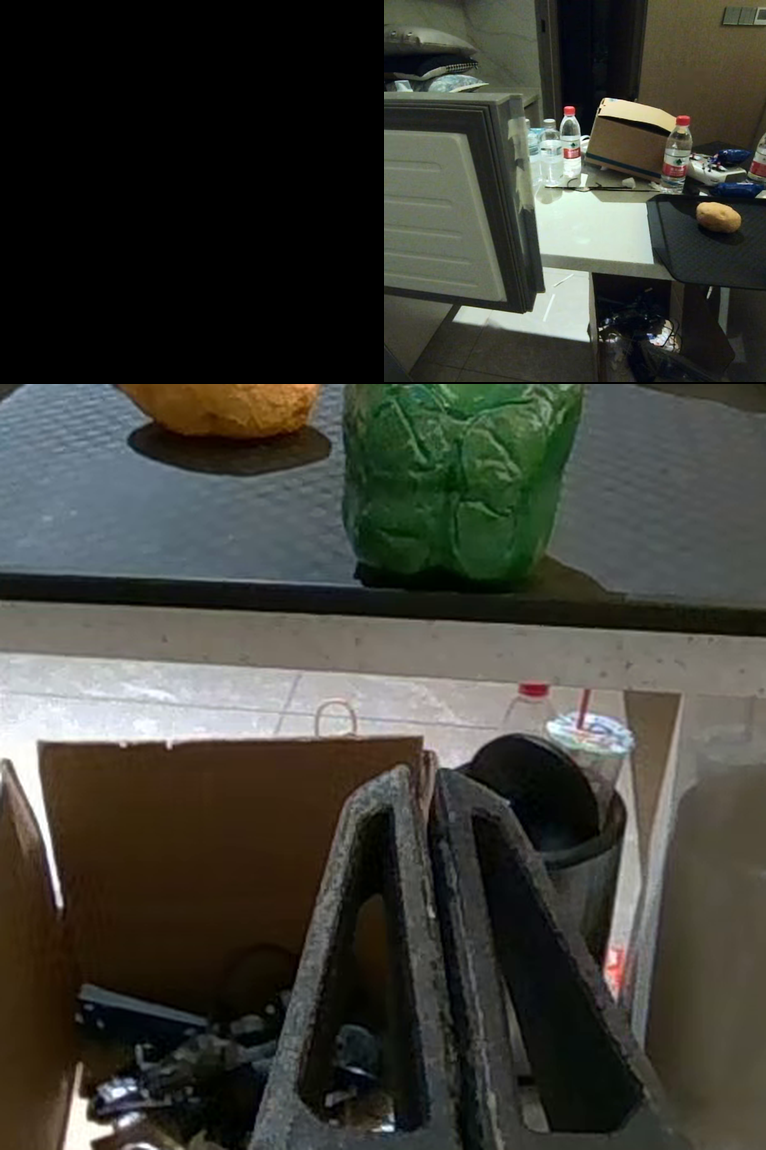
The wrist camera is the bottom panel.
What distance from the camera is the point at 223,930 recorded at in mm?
1225

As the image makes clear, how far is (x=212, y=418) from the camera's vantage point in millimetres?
512

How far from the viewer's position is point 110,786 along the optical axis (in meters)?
1.119

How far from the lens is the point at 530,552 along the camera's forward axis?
0.370m

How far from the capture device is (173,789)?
3.701 feet

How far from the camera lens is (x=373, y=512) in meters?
0.362

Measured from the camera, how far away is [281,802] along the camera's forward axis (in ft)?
3.759

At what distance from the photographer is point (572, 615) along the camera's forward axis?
362 millimetres

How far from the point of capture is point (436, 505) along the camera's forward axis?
0.352 metres

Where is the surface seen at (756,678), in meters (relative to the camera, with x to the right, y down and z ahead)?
(0.123, -0.029, 0.364)
